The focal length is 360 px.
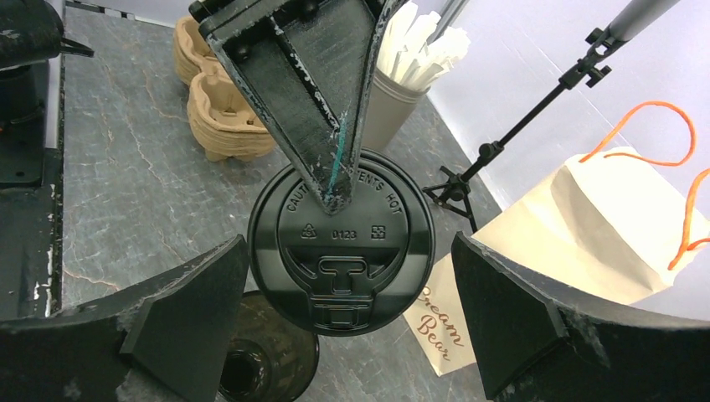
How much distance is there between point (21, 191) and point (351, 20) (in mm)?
379

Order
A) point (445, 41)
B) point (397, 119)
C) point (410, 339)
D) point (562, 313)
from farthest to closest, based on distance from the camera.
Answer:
point (397, 119), point (445, 41), point (410, 339), point (562, 313)

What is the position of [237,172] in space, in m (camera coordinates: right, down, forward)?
(-0.153, -0.039, 0.476)

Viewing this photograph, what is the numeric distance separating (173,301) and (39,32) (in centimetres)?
35.9

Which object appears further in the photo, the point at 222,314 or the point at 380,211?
the point at 380,211

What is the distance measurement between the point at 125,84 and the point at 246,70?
439mm

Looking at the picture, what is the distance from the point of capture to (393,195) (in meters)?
0.162

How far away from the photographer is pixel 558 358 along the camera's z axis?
7.3cm

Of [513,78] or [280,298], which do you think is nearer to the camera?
[280,298]

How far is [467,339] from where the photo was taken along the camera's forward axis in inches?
15.64

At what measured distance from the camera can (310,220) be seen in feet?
0.527

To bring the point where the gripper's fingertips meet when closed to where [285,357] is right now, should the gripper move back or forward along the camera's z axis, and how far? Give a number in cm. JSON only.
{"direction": "forward", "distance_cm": 17.9}

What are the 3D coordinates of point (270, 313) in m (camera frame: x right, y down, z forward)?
(-0.074, 0.100, 0.326)

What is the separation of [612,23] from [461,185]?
27.7 centimetres

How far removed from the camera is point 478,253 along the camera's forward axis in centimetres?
12.1

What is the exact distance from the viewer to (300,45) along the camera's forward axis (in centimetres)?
13.9

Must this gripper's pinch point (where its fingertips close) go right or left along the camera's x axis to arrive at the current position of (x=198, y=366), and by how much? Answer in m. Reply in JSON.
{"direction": "left", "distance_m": 0.042}

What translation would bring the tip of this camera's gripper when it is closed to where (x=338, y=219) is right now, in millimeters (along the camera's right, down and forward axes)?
(-5, -9, 11)

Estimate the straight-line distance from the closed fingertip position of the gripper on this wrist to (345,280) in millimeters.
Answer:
21

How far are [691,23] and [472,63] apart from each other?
1.222ft

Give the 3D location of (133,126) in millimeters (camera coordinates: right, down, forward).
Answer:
(-272, -94, 444)

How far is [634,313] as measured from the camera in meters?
0.072

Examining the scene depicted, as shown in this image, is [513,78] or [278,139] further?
[513,78]

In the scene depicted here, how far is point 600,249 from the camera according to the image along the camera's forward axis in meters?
0.279

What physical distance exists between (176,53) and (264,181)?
0.200 metres

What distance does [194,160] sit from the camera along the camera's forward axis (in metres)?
0.456

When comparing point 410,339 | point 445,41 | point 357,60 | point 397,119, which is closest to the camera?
point 357,60
